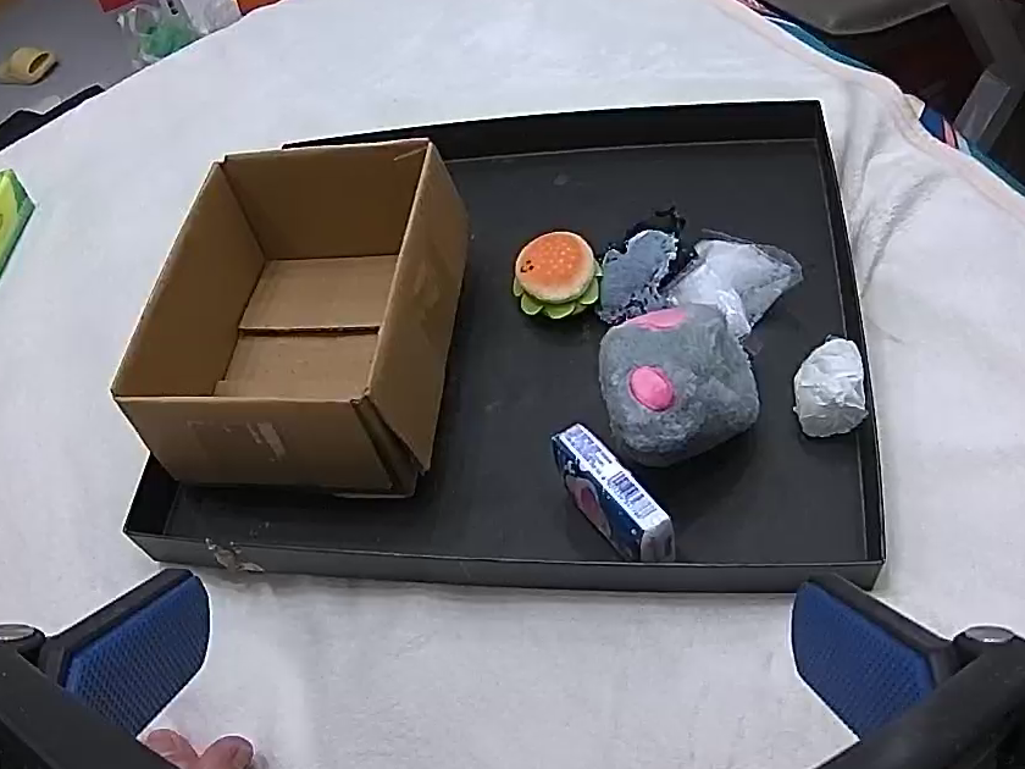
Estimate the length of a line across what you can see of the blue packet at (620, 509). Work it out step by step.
Actual size ~ 8.2 cm
Opposite edges: (554, 434), (667, 561)
Apparent size = sqrt((667 - 554)**2 + (561 - 434)**2) = 170 px
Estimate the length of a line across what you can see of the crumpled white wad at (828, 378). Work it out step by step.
Actual size ~ 5.1 cm
Opposite edges: (825, 340), (833, 437)
Apparent size = sqrt((833 - 825)**2 + (437 - 340)**2) = 97 px
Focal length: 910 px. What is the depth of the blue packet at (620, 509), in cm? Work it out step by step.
Distance from the camera = focal length * actual size / apparent size = 910 * 8.2 / 170 = 43.9 cm
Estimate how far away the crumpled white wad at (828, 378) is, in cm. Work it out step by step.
Distance from the camera = focal length * actual size / apparent size = 910 * 5.1 / 97 = 47.8 cm
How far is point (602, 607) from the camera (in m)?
0.440
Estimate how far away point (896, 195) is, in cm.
55.5
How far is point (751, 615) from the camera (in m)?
0.419
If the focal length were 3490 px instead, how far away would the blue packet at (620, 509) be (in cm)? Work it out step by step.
Distance from the camera = focal length * actual size / apparent size = 3490 * 8.2 / 170 = 168.3 cm
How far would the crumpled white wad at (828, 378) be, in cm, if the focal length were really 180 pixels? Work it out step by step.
Distance from the camera = focal length * actual size / apparent size = 180 * 5.1 / 97 = 9.5 cm
